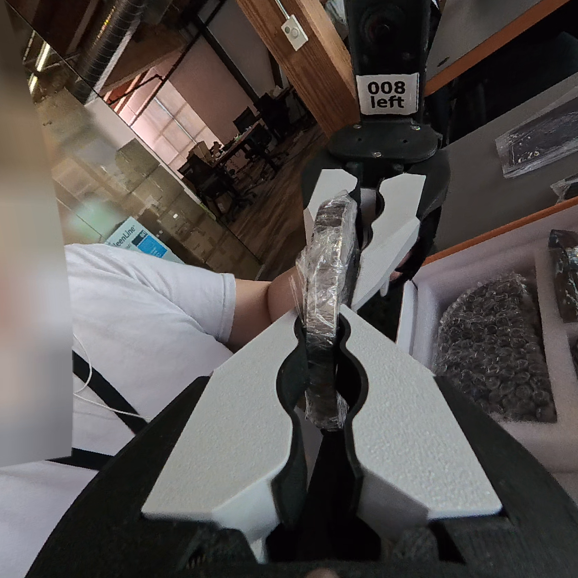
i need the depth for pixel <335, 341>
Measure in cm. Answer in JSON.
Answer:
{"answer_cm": 11.8}
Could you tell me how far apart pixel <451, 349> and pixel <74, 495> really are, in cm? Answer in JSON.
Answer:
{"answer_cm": 36.0}
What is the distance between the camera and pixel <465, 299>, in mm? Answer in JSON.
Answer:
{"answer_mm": 304}
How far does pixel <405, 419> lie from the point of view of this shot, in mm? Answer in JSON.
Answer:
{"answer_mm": 76}
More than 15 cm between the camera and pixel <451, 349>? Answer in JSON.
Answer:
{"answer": true}
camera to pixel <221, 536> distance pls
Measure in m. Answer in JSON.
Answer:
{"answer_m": 0.057}
